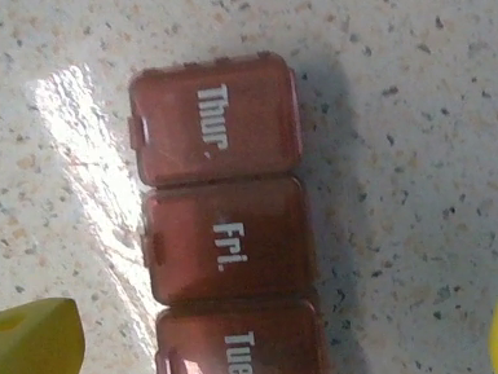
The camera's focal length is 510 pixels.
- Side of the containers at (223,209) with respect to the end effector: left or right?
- Left.
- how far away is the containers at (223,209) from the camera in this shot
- 121 millimetres.
